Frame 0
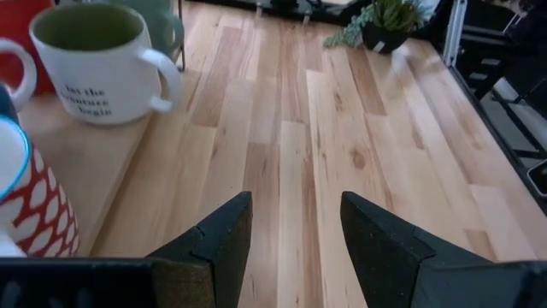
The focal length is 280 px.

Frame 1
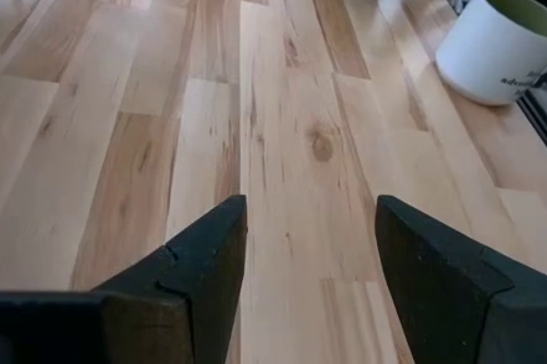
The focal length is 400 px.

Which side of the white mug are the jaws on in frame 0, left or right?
Right.
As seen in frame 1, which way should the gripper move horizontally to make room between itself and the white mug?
Left.
